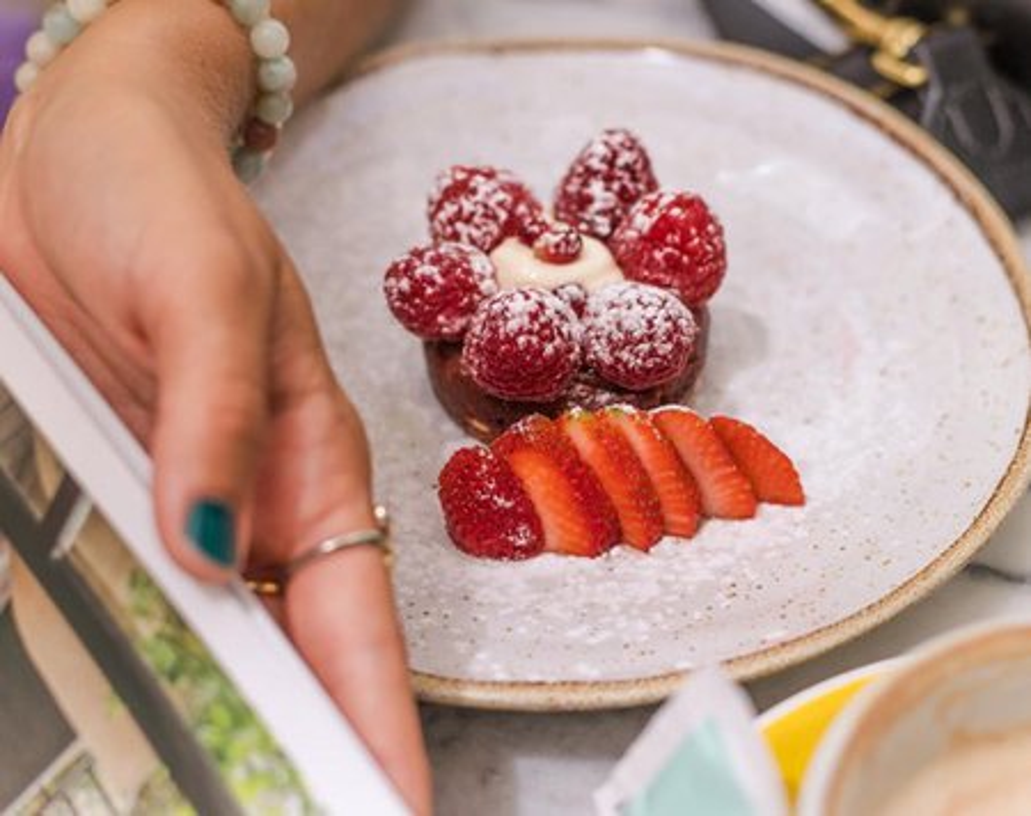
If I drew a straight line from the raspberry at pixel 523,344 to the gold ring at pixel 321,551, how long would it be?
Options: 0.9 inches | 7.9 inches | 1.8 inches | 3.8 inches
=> 3.8 inches
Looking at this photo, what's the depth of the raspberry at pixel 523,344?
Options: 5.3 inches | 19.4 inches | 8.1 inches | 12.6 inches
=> 19.4 inches
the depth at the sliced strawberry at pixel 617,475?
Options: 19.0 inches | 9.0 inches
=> 19.0 inches
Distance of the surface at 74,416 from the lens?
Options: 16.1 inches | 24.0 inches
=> 16.1 inches
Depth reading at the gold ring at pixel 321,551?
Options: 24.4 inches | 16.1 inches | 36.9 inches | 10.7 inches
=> 16.1 inches
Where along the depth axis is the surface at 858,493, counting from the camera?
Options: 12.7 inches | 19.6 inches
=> 19.6 inches
